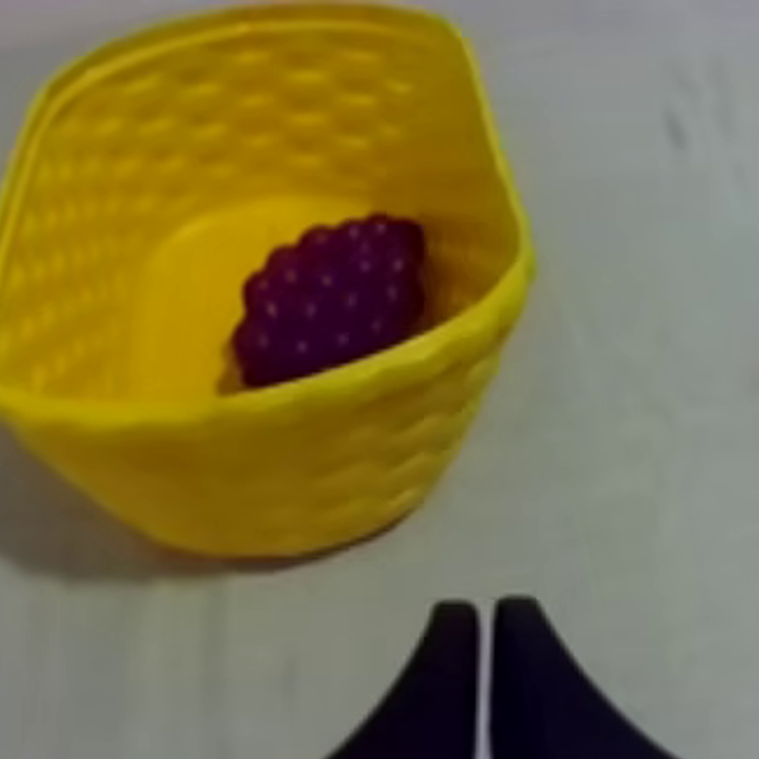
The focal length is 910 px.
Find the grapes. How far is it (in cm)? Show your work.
Pixel: (329, 296)
Edges: (241, 320), (424, 270)
Apparent span = √((424 - 241)² + (320 - 270)²) = 190 px
Actual span ≈ 8.0 cm
Distance = focal length × actual span / apparent span = 910 × 8.0 / 190 = 38.3 cm
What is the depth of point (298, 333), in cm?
34.3
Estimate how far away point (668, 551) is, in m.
0.34
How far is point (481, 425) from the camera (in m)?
0.38
